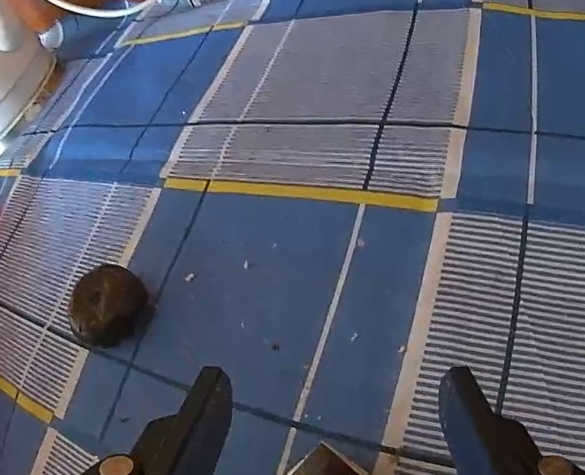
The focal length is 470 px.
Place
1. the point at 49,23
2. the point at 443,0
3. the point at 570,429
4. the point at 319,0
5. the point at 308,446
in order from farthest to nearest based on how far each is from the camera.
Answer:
the point at 49,23, the point at 319,0, the point at 443,0, the point at 308,446, the point at 570,429

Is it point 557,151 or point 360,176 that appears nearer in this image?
point 557,151

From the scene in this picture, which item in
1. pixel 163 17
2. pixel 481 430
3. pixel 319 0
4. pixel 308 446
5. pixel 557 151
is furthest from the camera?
pixel 163 17

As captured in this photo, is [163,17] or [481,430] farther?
[163,17]

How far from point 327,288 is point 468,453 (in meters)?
0.124

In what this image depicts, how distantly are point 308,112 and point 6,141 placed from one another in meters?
0.344

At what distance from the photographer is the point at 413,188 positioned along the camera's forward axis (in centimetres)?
21.4

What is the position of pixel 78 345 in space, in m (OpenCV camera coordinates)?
(-0.122, 0.060, 0.242)

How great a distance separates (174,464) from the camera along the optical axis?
7.8 cm

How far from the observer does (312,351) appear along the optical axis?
0.193 meters

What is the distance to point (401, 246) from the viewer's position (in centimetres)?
20.2

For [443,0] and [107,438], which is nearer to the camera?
[107,438]

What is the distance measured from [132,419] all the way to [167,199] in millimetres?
129

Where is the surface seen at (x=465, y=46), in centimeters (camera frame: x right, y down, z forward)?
(10.0, -11.5, 24.8)

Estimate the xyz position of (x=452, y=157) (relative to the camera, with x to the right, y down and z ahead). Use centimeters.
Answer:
(7.6, -3.9, 21.3)

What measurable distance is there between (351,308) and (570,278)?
0.306ft

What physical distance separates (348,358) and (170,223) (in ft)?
0.438

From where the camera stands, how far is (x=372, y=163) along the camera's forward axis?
23.0 cm

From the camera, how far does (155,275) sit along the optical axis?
0.811ft

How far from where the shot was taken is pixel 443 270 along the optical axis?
188 mm

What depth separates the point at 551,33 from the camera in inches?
9.06

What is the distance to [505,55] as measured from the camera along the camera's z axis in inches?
9.21

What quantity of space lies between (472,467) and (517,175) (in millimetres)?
152
